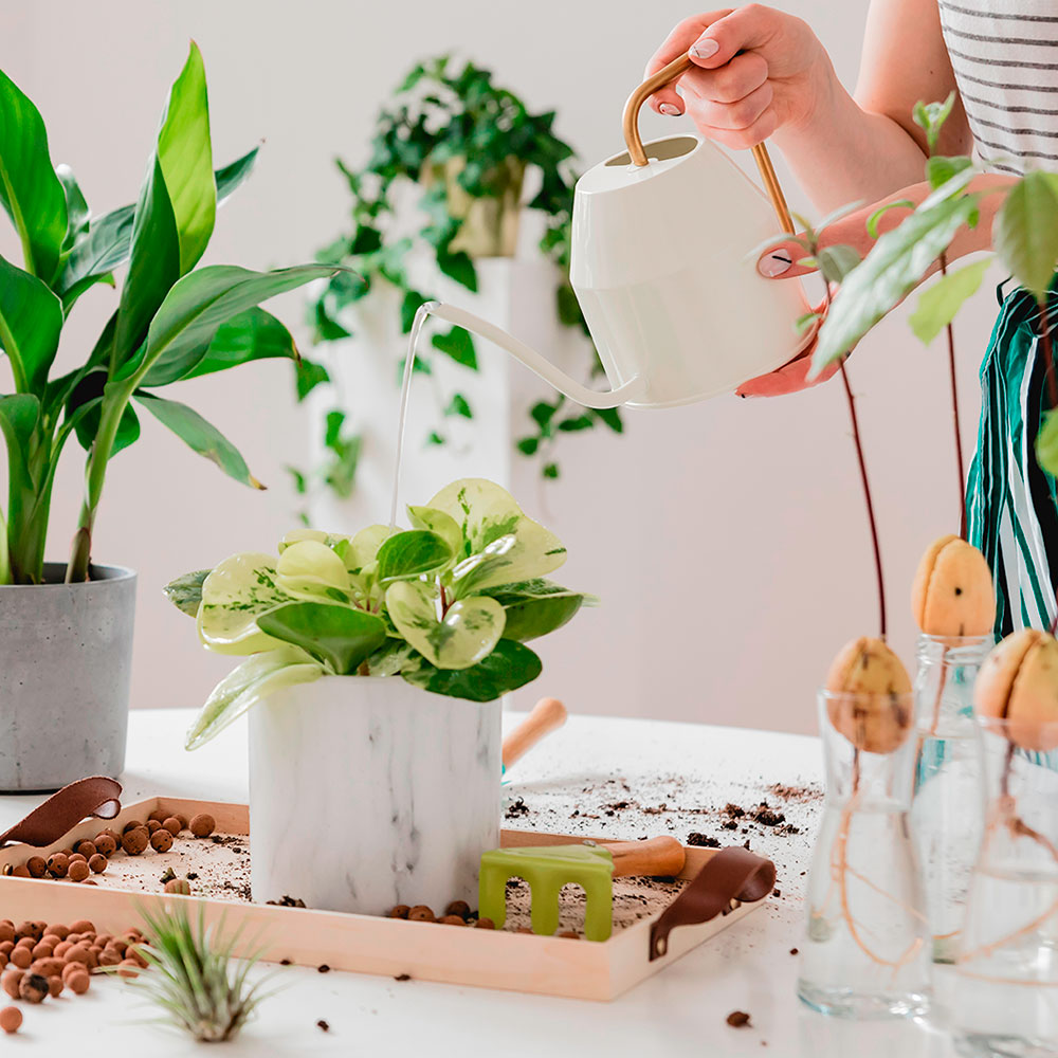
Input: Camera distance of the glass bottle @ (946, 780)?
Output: 1.038 m.
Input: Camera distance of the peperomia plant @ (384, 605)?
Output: 1.157 m.
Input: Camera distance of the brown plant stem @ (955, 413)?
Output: 0.956 m.
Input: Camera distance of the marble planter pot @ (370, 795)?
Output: 1.145 m.
